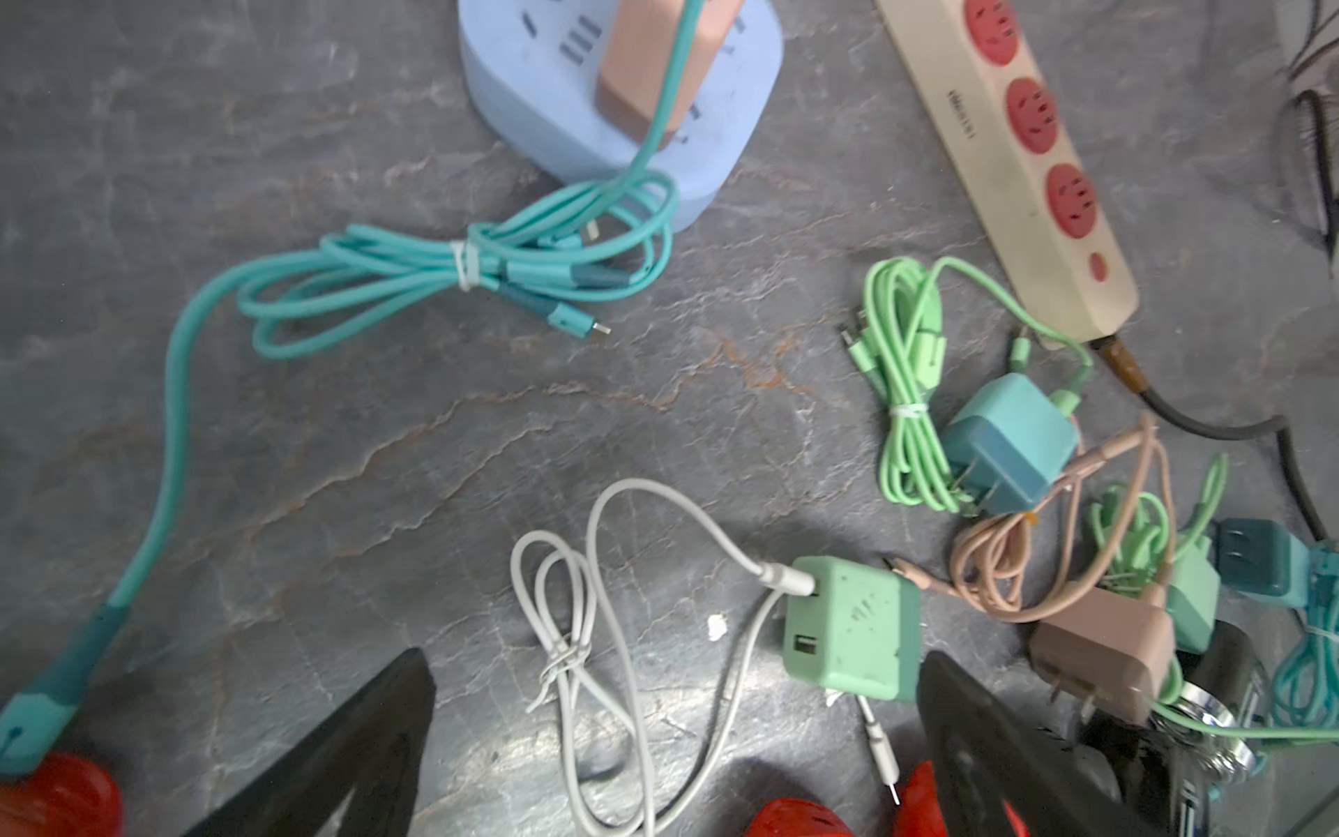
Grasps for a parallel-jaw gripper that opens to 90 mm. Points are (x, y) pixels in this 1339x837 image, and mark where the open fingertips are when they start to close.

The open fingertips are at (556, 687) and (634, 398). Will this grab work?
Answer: No

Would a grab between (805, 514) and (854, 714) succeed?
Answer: Yes

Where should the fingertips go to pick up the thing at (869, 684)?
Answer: [[714, 603], [741, 505]]

